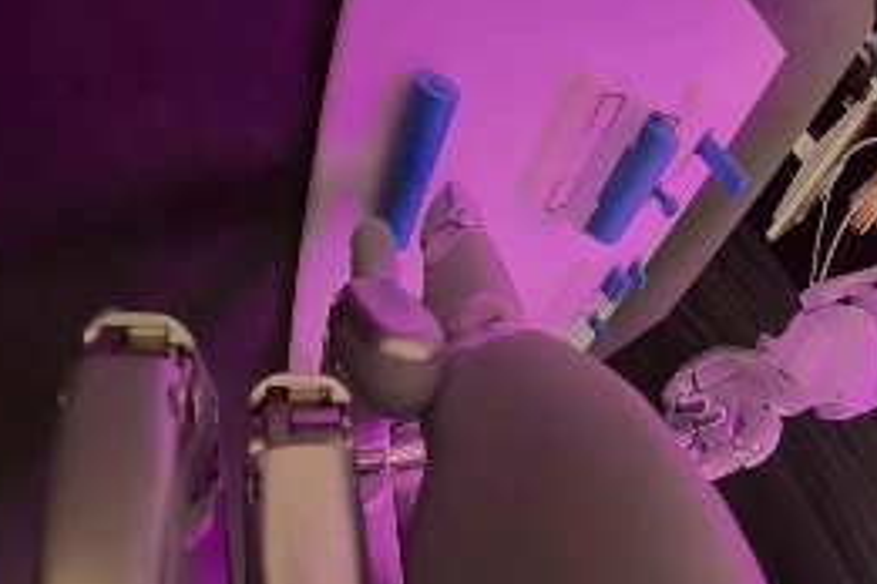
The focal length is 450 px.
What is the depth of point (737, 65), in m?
0.260
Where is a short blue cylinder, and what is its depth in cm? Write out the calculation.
Position in the image: (653, 149)
Opposite edges: (596, 235), (669, 123)
Apparent span = √((669 - 596)² + (235 - 123)²) = 134 px
True span ≈ 6.1 cm
Distance from the camera = focal length × true span / apparent span = 450 × 6.1 / 134 = 20.5 cm
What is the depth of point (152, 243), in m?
0.107
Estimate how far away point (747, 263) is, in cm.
205.0
